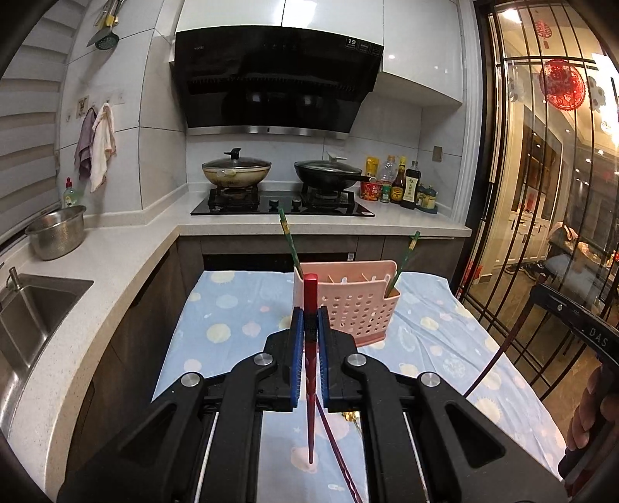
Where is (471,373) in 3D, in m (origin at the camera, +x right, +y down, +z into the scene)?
(0.310, 0.234, 0.333)

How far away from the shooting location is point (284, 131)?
115.7cm

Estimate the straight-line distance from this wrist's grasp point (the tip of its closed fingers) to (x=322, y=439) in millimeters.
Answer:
241

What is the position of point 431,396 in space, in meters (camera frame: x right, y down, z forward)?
(0.033, 0.040, 0.050)

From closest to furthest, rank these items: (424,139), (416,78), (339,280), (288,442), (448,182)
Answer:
(288,442)
(339,280)
(416,78)
(448,182)
(424,139)

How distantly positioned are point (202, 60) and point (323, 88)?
565 millimetres

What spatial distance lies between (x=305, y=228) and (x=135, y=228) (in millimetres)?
617

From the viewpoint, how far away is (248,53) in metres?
0.690

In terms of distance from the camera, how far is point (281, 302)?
0.507 metres

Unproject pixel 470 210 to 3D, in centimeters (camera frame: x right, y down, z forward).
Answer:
(83.1, -21.2, 102.1)

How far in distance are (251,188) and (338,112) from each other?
1.990 ft

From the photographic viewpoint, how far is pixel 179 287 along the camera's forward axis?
2.582ft

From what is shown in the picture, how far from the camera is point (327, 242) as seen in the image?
2.920ft

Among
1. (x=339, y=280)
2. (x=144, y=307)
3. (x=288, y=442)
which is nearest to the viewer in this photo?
(x=288, y=442)

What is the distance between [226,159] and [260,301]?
0.720 m

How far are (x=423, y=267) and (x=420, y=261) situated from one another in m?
0.050

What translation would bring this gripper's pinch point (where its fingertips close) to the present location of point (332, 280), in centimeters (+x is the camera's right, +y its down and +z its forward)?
(3.7, 1.4, 26.7)

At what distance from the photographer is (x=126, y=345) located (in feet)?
1.214

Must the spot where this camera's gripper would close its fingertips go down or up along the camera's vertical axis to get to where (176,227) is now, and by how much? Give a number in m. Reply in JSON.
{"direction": "up", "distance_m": 0.116}

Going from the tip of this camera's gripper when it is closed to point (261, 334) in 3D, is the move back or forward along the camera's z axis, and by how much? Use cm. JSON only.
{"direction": "forward", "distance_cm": 28.5}

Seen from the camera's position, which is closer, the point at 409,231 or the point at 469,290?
the point at 409,231

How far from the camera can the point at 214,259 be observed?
831mm

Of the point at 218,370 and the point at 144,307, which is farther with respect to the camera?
the point at 144,307

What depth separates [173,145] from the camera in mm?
931

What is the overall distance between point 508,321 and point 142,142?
176.6cm

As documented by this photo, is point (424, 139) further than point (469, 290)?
Yes

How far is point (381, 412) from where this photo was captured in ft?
0.155
